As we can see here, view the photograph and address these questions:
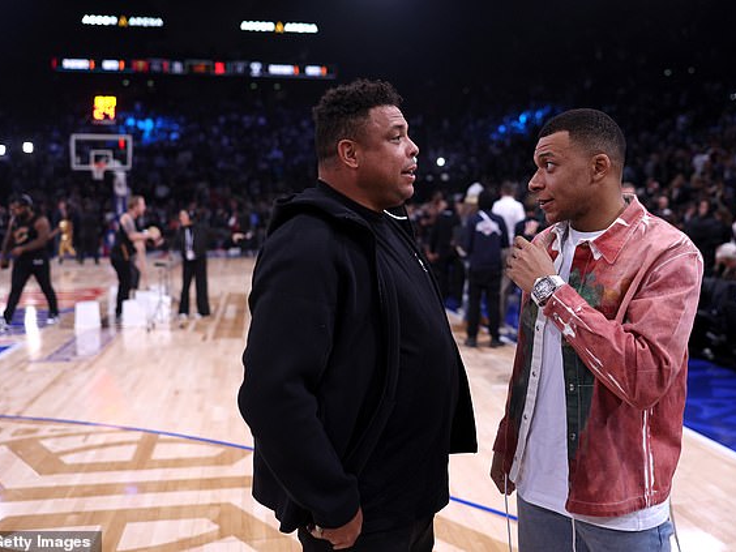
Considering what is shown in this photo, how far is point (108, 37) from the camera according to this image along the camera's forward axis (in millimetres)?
18696

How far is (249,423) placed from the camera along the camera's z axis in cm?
163

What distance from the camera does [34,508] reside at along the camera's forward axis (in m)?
3.76

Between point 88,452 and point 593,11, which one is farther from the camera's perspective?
point 593,11

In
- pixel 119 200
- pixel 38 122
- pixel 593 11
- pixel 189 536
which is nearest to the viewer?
pixel 189 536

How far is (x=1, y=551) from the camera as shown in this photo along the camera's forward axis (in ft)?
10.8

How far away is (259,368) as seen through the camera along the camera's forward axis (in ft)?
5.23

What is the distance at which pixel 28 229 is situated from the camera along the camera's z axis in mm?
8913

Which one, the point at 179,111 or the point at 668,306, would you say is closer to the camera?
the point at 668,306

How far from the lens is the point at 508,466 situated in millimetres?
1992

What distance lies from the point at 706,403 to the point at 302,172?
69.2 ft

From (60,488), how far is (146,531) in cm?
83

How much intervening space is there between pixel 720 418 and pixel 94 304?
29.3ft

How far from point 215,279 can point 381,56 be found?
35.0ft

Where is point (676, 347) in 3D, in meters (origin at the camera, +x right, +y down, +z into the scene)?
(0.69, 0.16, 1.61)

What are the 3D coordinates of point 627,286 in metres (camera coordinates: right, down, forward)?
(0.61, 0.02, 1.70)

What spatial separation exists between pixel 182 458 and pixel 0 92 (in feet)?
77.2

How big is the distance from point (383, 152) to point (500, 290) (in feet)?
20.9

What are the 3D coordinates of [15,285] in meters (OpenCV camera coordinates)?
(-4.39, 0.11, 9.08)

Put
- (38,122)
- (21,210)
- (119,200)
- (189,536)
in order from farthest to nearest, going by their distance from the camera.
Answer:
(38,122), (119,200), (21,210), (189,536)

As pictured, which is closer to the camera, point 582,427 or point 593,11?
point 582,427

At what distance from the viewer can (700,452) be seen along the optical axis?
455cm

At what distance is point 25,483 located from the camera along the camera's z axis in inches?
163
